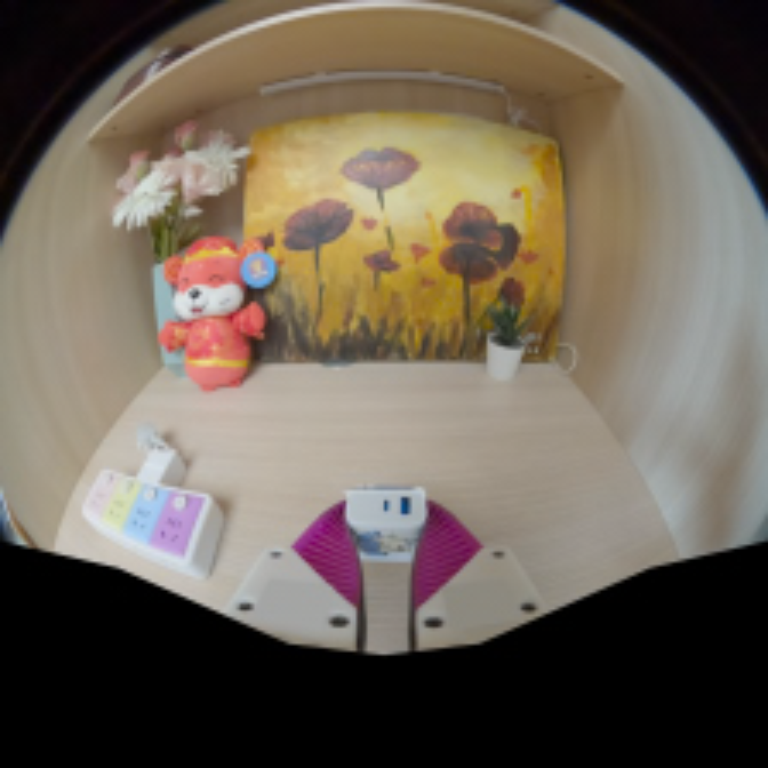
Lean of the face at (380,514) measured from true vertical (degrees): 73°
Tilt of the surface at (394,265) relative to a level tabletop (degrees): 79°
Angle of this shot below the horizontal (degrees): 34°
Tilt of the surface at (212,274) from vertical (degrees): 31°
